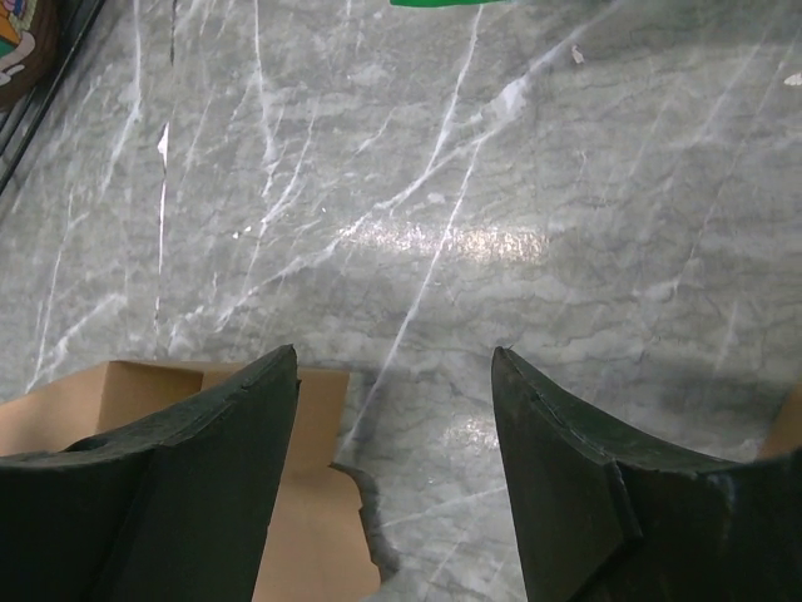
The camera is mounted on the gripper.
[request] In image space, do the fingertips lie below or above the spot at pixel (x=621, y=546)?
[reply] above
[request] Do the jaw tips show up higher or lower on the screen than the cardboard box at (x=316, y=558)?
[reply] higher
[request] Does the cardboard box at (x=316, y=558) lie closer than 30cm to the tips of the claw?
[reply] yes
